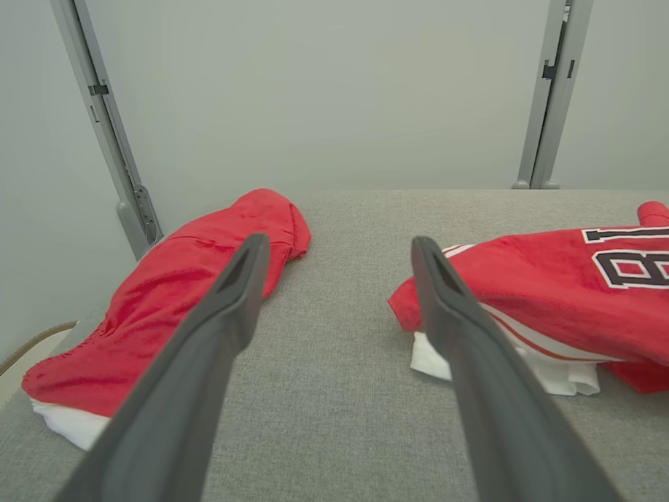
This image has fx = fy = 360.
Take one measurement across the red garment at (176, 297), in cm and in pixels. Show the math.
Real size ≈ 25.5 cm
Edges: (41, 401), (295, 206)
Apparent size = √((295 − 41)² + (401 − 206)²) = 320 px
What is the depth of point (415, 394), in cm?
22.6
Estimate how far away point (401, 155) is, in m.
0.834
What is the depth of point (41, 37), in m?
0.608
